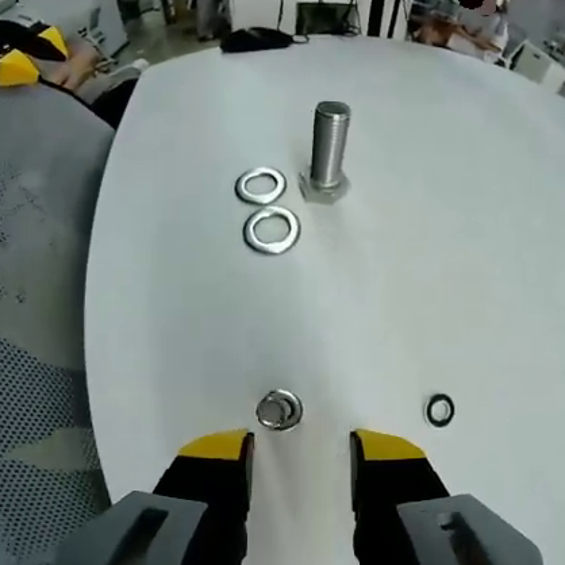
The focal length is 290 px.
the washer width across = 23 mm
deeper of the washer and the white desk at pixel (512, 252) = the white desk
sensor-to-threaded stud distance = 144 mm
